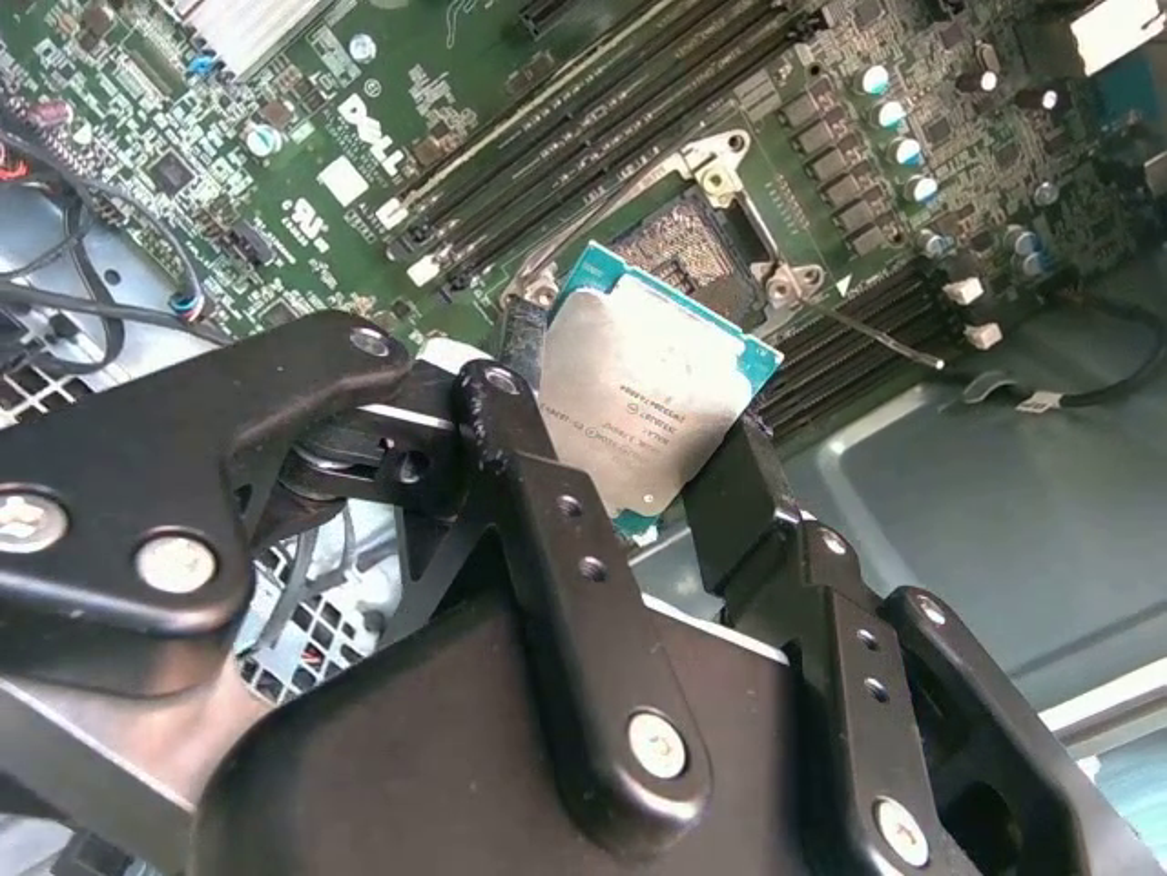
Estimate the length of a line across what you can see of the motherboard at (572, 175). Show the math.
True span ≈ 35.4 cm
Edge pixels: (90, 175), (1105, 175)
Span in pixels = 1105 - 90 = 1015 px
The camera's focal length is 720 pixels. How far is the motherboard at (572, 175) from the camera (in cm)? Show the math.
Distance = focal length · true span / span in pixels = 720 · 35.4 / 1015 = 25.1 cm
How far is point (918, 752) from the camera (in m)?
0.079
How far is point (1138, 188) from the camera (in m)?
0.239
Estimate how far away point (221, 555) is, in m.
0.062
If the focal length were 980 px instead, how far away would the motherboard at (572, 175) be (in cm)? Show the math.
Distance = focal length · true span / span in pixels = 980 · 35.4 / 1015 = 34.2 cm
